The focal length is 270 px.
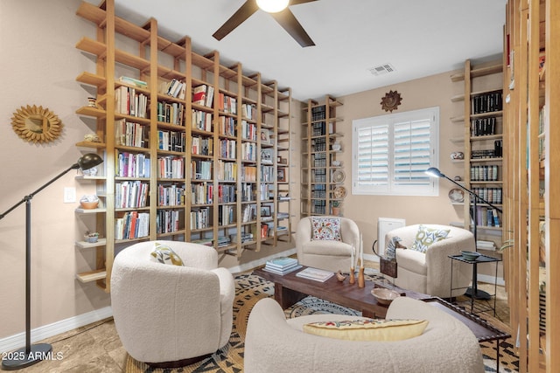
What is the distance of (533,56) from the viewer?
52.3 inches

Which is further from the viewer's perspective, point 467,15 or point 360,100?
point 360,100

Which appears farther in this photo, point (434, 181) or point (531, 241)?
point (434, 181)

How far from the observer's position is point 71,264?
241cm

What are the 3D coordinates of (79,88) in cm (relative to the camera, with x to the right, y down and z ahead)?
(-183, -89, 247)

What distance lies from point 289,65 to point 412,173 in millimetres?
2445

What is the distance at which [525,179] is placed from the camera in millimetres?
1576

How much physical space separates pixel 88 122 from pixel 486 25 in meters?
4.06

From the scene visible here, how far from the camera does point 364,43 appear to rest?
313 centimetres

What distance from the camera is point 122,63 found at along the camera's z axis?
2.75 metres

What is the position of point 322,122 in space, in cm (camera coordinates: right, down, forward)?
(77, -117, 495)

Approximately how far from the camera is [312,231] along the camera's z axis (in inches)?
154

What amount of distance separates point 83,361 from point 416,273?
3.02 metres

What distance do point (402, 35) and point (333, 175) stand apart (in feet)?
8.27

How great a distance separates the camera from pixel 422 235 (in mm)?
3285

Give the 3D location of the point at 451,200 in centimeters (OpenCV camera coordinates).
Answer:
(240, 20, 378)

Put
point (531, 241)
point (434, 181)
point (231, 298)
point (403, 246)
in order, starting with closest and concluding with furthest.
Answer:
point (531, 241), point (231, 298), point (403, 246), point (434, 181)

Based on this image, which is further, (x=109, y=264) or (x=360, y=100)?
(x=360, y=100)

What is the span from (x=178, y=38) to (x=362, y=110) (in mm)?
3060

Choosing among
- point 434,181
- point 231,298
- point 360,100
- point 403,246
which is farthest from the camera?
point 360,100

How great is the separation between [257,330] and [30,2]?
120 inches

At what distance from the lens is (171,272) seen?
1710 millimetres

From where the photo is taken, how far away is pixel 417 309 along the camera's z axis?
3.90 ft
